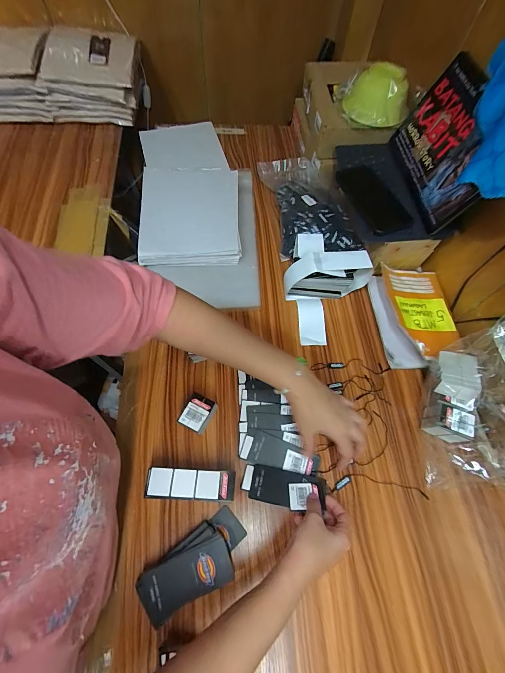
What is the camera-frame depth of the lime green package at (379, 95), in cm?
59.8
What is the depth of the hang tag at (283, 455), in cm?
46.5
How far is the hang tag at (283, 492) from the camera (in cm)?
43.9
